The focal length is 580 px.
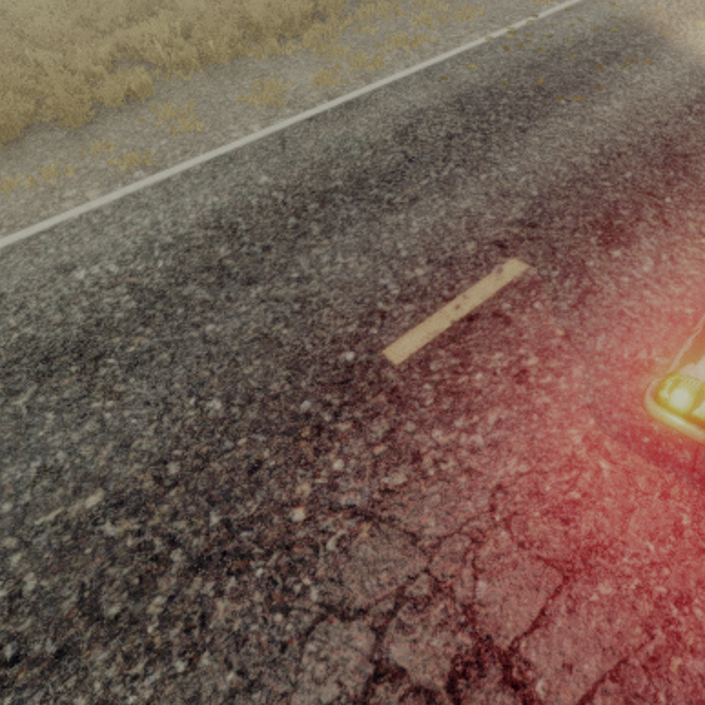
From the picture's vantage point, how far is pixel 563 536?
337 cm

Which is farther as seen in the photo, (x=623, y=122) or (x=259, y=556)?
(x=623, y=122)

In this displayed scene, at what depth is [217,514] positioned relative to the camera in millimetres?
3694

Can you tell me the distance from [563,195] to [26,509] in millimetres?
4862

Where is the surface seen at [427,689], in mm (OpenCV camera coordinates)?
(387, 1629, 3011)

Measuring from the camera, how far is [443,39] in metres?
8.48

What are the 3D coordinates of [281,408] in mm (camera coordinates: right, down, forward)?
(-457, 362, 4117)

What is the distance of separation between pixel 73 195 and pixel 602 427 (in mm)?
5763

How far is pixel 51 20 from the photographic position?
8.60 m

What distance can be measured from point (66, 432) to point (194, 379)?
2.76 ft

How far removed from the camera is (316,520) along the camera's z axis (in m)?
3.60

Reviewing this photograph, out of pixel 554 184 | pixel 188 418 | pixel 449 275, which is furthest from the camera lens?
pixel 554 184

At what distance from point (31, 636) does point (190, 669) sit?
0.87 m

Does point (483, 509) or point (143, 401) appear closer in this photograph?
point (483, 509)

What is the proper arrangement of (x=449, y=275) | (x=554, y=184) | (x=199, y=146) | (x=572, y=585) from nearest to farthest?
(x=572, y=585) → (x=449, y=275) → (x=554, y=184) → (x=199, y=146)

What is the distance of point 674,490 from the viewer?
3.45 metres

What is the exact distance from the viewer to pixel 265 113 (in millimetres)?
7354

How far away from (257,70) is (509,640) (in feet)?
25.7

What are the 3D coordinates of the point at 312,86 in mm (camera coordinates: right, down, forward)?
(-521, -3596, 7642)

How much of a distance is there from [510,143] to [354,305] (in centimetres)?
288

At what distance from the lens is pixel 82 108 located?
7278mm

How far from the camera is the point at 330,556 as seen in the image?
3460 mm

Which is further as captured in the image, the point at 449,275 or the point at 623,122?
the point at 623,122
